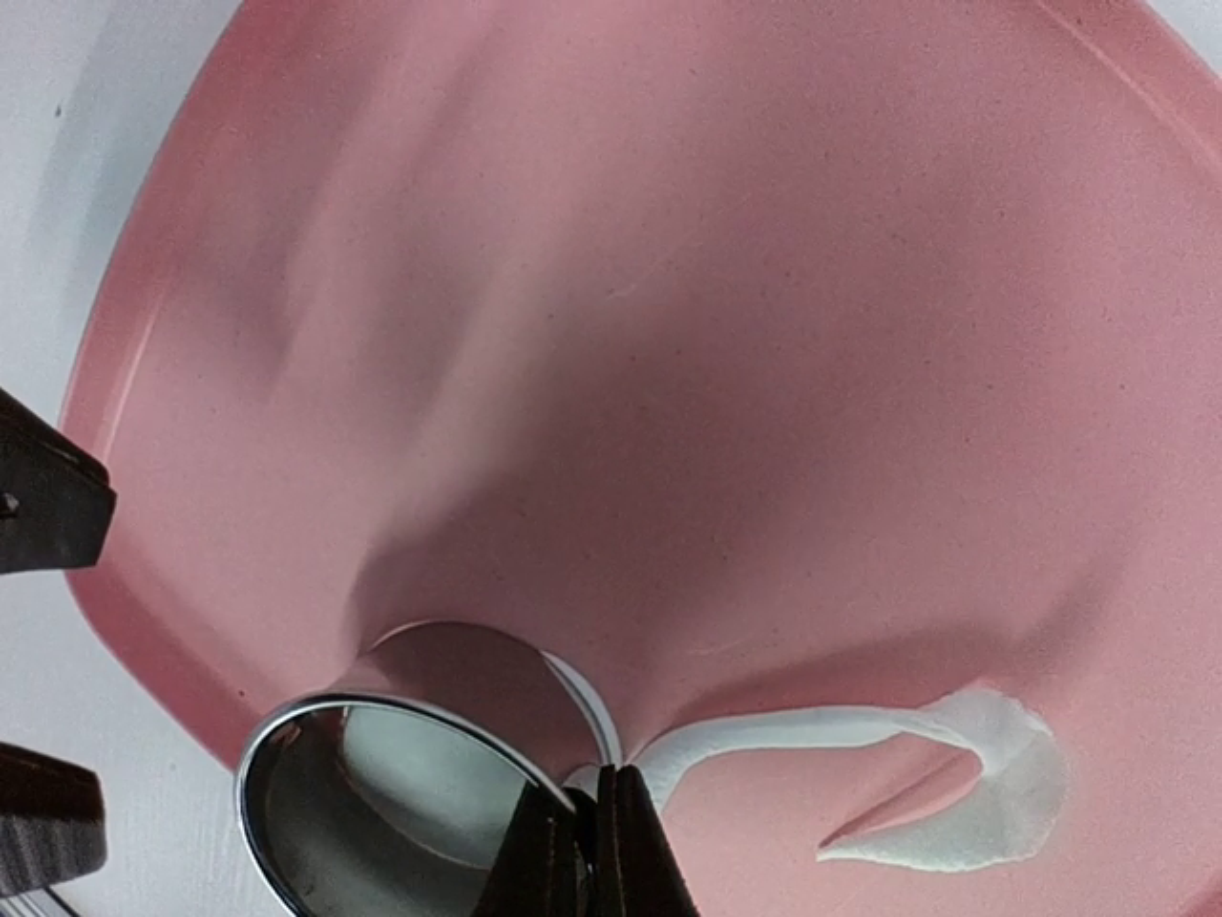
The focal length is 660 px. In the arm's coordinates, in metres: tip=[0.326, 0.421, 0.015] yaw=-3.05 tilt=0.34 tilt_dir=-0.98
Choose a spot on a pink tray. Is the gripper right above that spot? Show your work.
Pink tray: pixel (753, 354)
Spot straight below the gripper: (623, 740)
Offset right in the image ~ 0.019 m
Offset up in the image ~ 0.066 m
Image right, in the arm's axes = (cos(yaw), sin(yaw)) = (cos(-3.05), sin(-3.05)) = (-0.996, -0.091)
Image up, in the arm's axes = (-sin(yaw), cos(yaw)) = (0.091, -0.996)
Move = offset right * image right + offset up * image up = 0.019 * (-0.996, -0.091) + 0.066 * (0.091, -0.996) = (-0.013, -0.067) m
Goal = tip + move = (0.326, 0.421) + (-0.013, -0.067) = (0.313, 0.354) m
Length of the move = sqrt((-0.013)**2 + (-0.067)**2) = 0.068 m
Lined up (within 0.02 m)? 0.068 >= 0.02, so no
